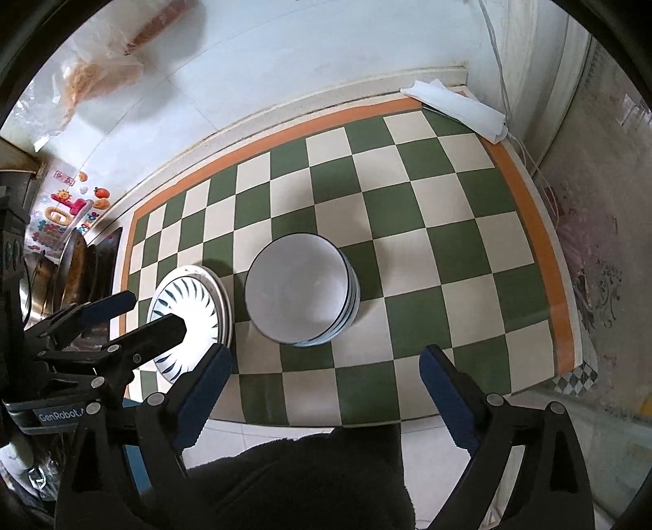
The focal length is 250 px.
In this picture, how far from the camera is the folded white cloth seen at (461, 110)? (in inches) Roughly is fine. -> That's 12 inches.
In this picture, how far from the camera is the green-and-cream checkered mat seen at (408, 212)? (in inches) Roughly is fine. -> That's 12 inches.
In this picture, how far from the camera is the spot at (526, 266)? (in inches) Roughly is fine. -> That's 10 inches.
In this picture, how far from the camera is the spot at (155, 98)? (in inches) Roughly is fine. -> That's 12 inches.
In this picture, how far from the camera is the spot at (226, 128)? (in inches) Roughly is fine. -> That's 17 inches.
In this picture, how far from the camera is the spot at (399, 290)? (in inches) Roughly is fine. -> That's 12 inches.
